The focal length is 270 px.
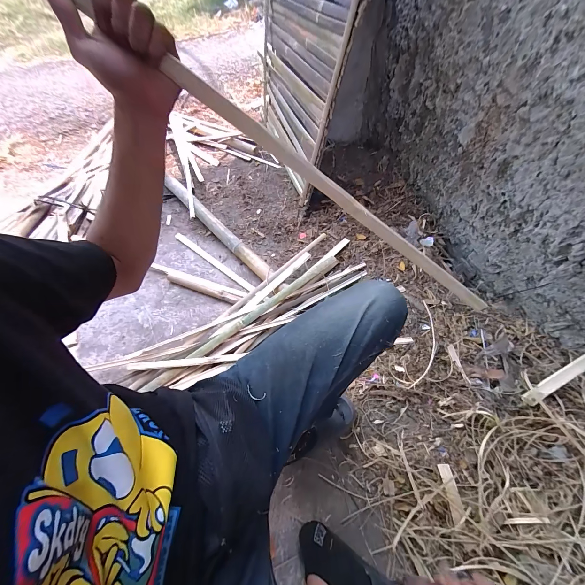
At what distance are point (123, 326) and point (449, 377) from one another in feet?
3.709

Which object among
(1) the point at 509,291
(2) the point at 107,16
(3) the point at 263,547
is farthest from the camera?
(1) the point at 509,291

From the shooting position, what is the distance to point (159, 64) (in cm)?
29.7

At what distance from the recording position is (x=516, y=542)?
572 mm

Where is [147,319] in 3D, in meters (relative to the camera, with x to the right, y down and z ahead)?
(-0.548, 0.104, 1.003)

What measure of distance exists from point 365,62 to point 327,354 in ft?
4.413

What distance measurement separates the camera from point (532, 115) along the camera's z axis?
674 mm

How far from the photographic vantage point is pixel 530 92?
66.0 cm

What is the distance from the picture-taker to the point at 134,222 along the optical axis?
42.6cm

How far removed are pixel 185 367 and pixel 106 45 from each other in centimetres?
76.3

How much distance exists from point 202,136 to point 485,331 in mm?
1914

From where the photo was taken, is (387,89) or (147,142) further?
(387,89)

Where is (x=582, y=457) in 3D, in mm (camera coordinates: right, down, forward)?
(676, 383, 618)

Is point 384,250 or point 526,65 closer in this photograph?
point 526,65

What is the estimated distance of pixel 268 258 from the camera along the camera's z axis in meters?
1.162

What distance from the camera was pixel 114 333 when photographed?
3.215 feet

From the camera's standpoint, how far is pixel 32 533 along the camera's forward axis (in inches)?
7.04

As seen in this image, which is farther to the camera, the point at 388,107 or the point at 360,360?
the point at 388,107

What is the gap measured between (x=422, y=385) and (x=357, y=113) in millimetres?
1318

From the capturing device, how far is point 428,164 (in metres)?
1.075

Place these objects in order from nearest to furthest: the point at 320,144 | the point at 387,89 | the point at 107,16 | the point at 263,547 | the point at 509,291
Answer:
the point at 107,16
the point at 263,547
the point at 509,291
the point at 320,144
the point at 387,89

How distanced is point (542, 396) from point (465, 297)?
1.564 feet

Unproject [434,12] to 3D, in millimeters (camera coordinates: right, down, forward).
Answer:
(454, -893, 846)
